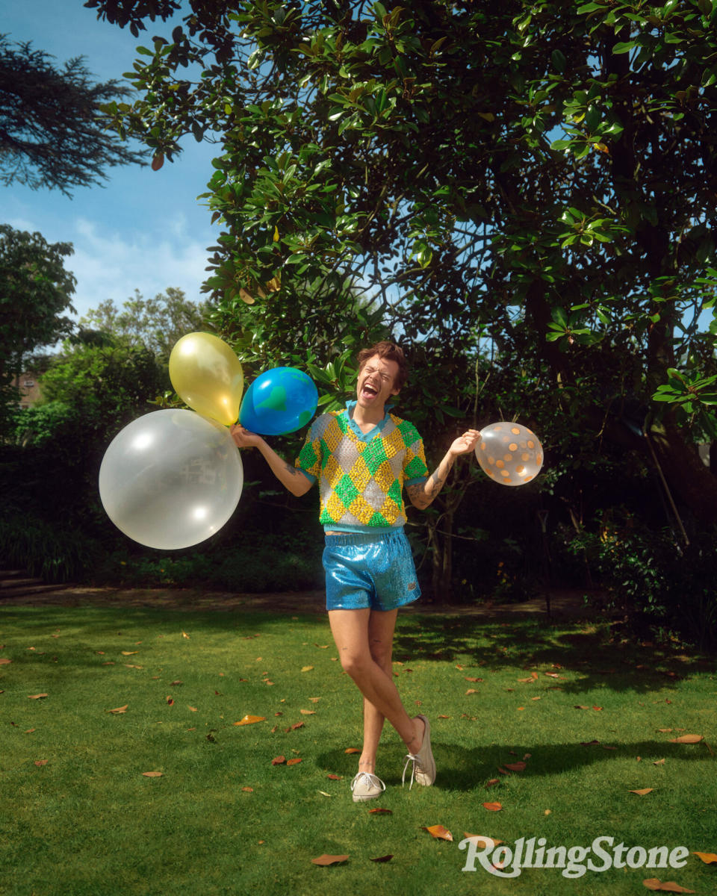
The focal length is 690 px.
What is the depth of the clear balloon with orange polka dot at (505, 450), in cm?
317.4
